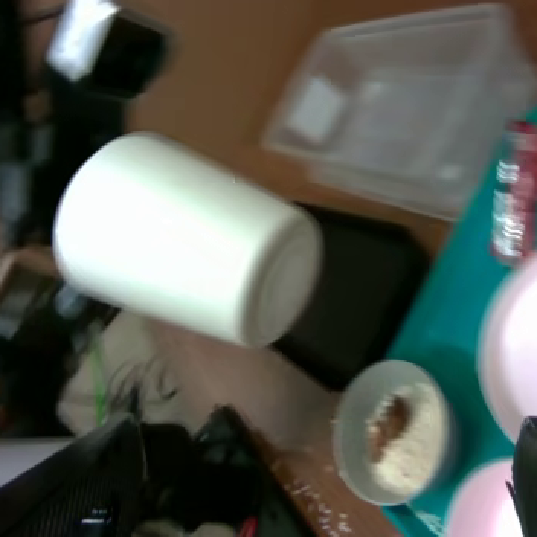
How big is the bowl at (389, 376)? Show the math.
Real span ≈ 12.0 cm
Edges: (393, 360), (393, 504)
Span in pixels = 504 − 360 = 144 px
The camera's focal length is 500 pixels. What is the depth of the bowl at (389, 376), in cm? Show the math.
Depth = focal length × real span ÷ span in pixels = 500 × 12.0 ÷ 144 = 41.7 cm
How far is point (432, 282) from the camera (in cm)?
49.6
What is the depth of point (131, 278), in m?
0.19
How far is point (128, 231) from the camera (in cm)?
18.4
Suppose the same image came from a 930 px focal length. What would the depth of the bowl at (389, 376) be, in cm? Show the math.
Depth = focal length × real span ÷ span in pixels = 930 × 12.0 ÷ 144 = 77.5 cm
